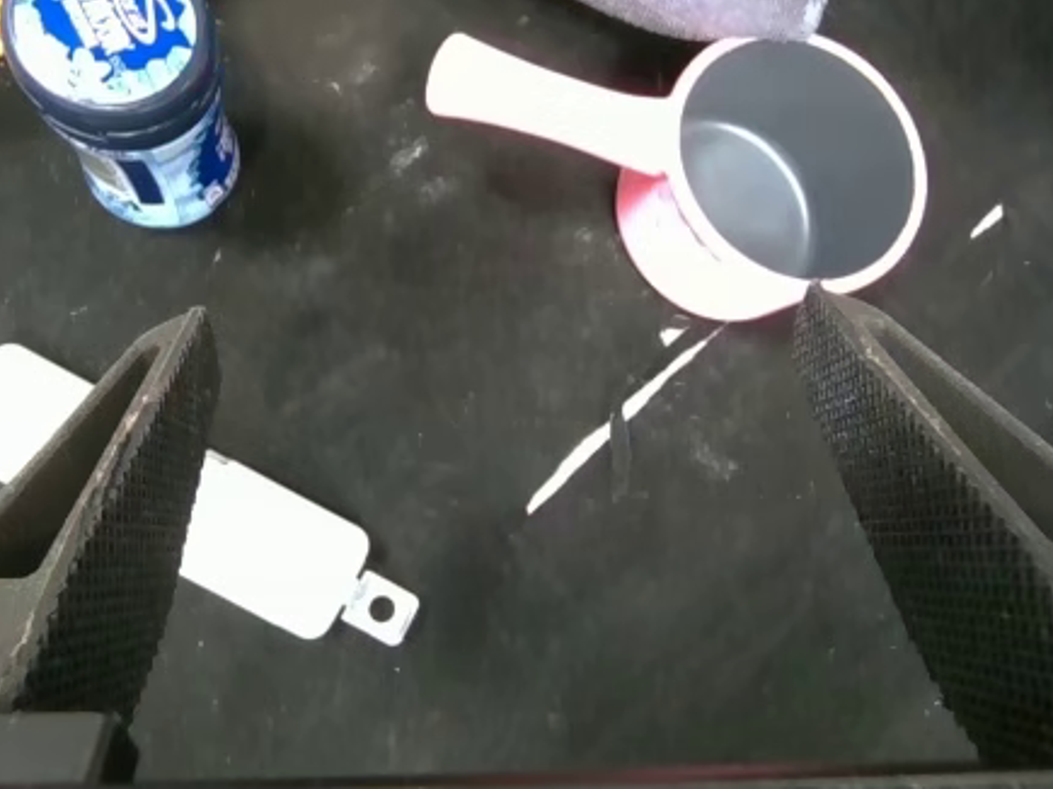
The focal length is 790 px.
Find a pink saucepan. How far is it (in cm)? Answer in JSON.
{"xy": [785, 160], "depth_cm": 29.2}
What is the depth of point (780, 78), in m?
0.262
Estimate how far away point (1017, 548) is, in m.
0.074
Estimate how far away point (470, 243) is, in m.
0.273
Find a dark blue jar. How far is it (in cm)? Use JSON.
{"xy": [119, 76], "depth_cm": 18.2}
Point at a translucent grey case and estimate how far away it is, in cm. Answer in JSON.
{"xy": [265, 555], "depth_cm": 22.9}
